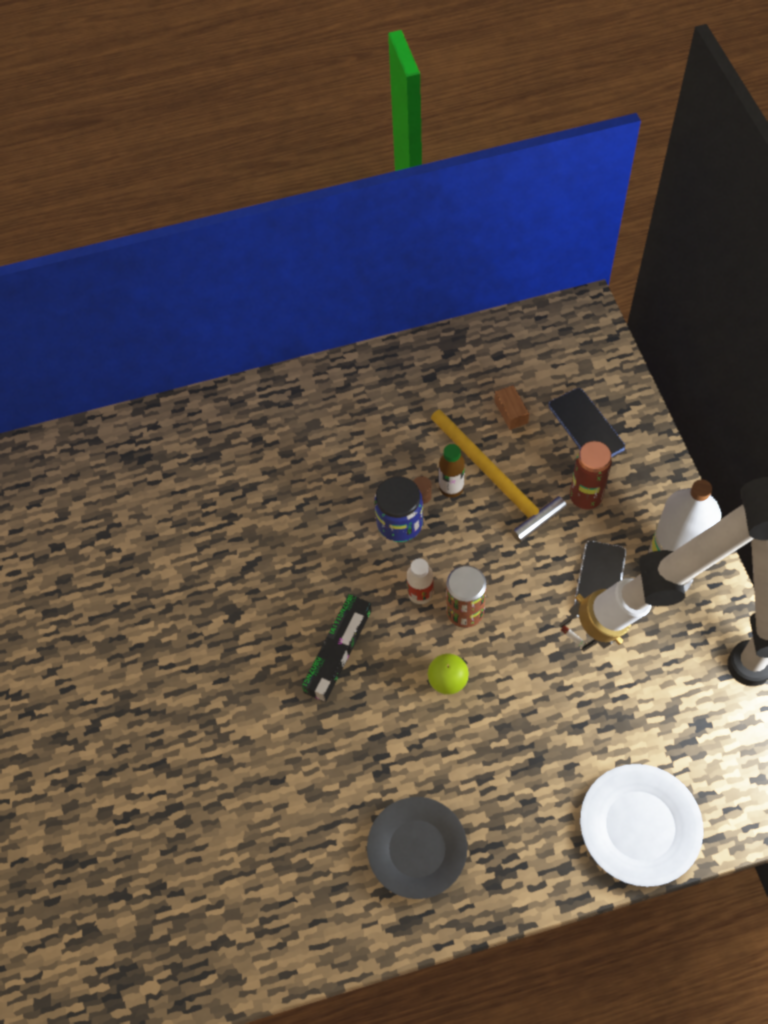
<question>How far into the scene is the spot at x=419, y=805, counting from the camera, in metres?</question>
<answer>approximately 1.85 m</answer>
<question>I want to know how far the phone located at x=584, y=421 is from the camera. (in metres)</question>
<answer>approximately 2.19 m</answer>
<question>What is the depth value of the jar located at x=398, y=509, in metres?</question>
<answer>approximately 2.01 m</answer>
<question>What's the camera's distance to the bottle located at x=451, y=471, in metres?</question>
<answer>approximately 2.05 m</answer>
